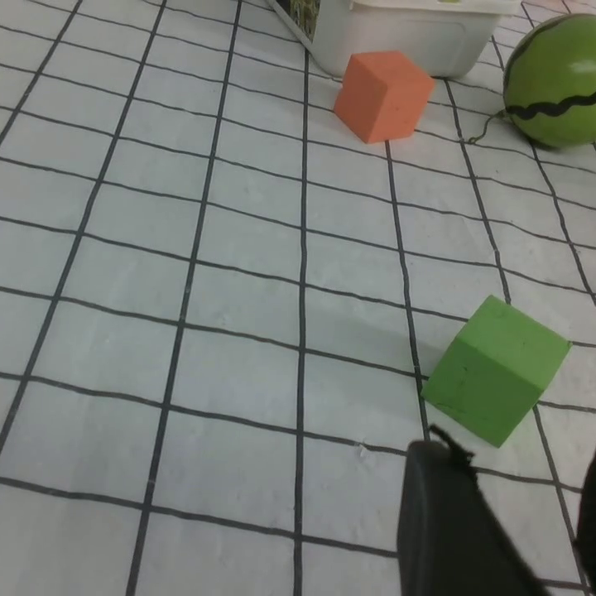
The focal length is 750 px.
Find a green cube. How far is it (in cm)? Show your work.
Pixel: (498, 365)
Edges: (460, 422), (530, 318)
Size in pixels = sqrt((530 - 460)^2 + (422 - 318)^2) = 125 px
True size: about 4.6 cm
Depth = focal length * true size / size in pixels = 750 * 4.6 / 125 = 27.6 cm
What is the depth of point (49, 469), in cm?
22.4
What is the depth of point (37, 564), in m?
0.20
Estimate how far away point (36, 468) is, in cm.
22.4
